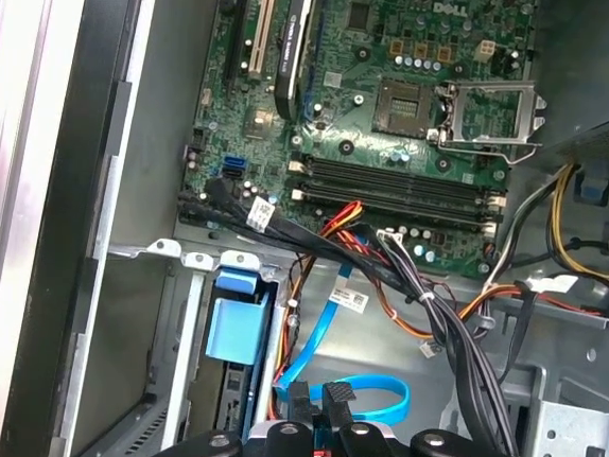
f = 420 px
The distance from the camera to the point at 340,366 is 33.6 centimeters.
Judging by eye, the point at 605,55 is 25.0 centimeters from the camera.
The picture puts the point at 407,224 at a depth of 32.1 centimeters.
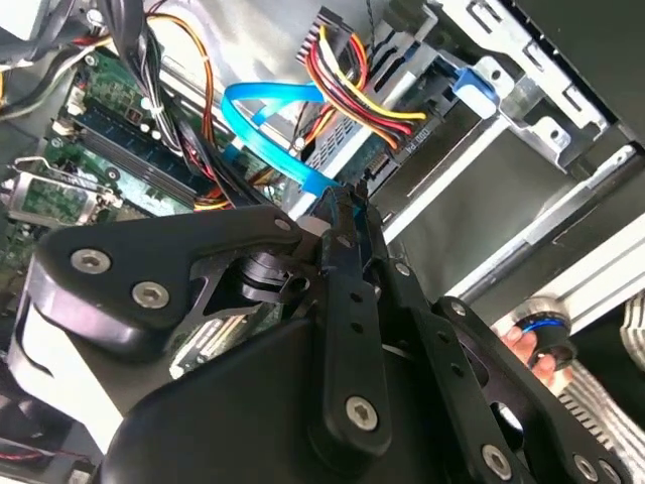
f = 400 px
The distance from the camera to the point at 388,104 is 15.9 centimeters.
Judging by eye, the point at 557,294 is 41.8 centimeters from the camera.
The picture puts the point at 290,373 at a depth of 7.2 centimeters.
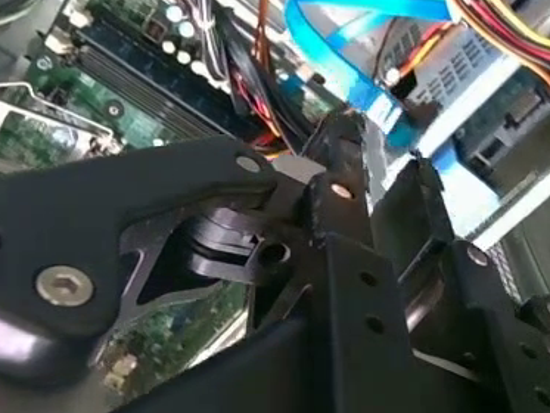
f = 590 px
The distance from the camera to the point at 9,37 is 33.9 centimeters.
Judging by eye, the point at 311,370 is 7.7 centimeters from the camera.
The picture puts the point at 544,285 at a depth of 25.6 centimeters.
